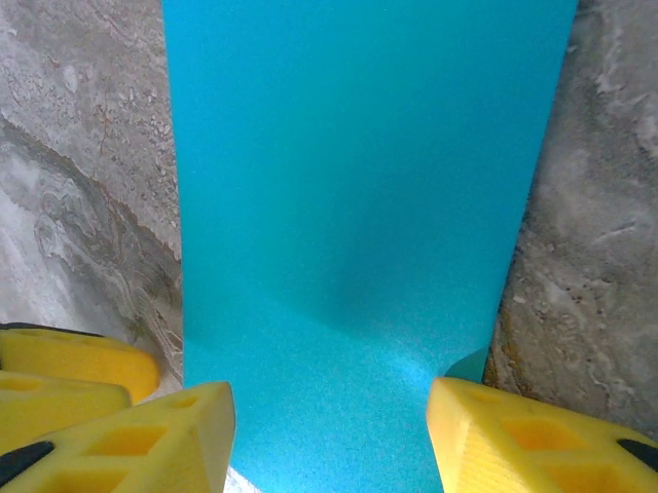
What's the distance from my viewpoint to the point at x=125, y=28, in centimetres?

Roughly 13.2 cm.

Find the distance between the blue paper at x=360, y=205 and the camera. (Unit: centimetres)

Roughly 9.1 cm.

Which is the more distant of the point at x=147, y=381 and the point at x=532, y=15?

The point at x=147, y=381.

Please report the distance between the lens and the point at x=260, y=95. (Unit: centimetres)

Roughly 10.1 cm.

